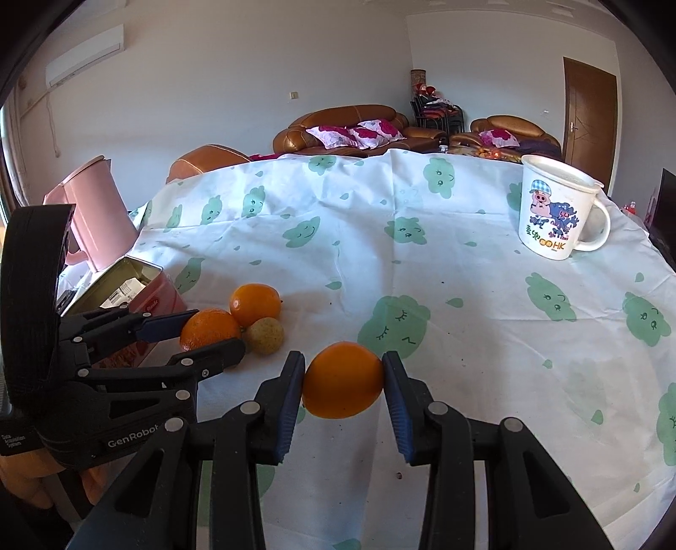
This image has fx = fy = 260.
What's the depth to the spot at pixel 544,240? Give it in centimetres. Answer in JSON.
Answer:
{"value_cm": 21.2}
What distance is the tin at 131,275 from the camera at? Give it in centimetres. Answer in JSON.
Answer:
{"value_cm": 27.4}
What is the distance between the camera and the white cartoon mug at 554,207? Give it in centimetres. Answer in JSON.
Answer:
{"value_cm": 18.3}
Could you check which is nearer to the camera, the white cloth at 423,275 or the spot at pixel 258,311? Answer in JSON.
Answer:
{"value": "spot at pixel 258,311"}
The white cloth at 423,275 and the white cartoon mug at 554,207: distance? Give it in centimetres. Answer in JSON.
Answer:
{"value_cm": 16.0}
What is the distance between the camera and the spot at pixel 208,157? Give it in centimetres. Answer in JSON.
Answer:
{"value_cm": 117.7}
